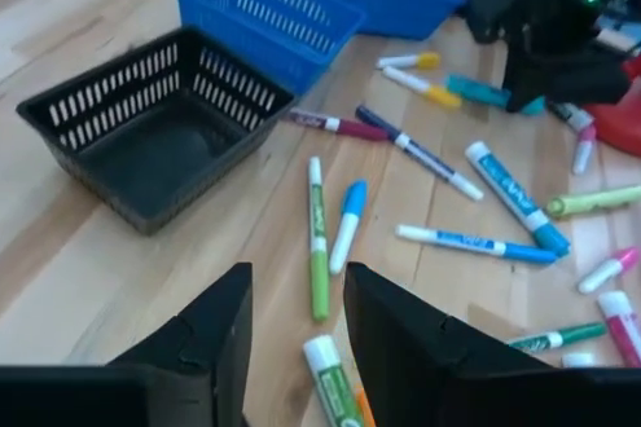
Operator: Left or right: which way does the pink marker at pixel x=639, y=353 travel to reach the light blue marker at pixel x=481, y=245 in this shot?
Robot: Left.
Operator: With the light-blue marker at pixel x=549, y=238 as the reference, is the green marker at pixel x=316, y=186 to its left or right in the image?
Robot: Left.
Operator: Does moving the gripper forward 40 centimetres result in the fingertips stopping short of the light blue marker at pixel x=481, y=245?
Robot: No.
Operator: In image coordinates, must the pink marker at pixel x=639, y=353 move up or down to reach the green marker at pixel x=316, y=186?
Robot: Up.
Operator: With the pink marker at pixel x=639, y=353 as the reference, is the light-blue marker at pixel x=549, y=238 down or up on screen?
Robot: Up.
